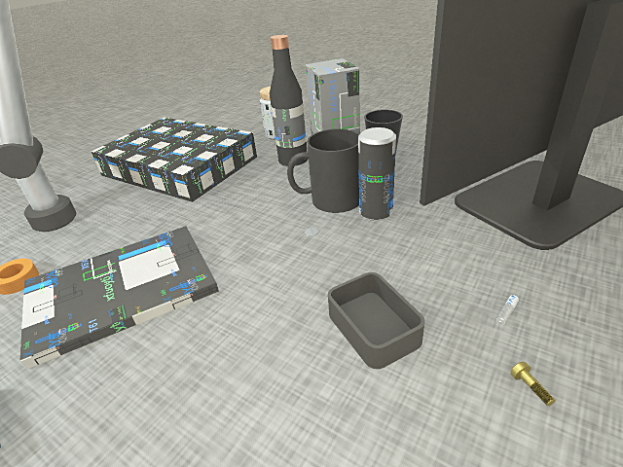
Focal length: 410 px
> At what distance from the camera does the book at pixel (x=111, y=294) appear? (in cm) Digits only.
52.9
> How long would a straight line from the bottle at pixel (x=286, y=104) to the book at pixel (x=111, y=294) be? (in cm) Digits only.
43.3
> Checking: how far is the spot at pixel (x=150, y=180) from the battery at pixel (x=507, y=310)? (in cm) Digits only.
62.8
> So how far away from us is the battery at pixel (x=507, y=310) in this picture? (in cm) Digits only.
46.2
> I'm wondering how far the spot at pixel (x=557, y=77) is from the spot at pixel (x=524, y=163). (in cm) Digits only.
24.3
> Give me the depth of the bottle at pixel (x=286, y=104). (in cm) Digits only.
74.2
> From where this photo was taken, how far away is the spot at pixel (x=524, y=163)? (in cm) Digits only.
72.9
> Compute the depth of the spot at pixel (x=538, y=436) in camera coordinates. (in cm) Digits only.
35.9
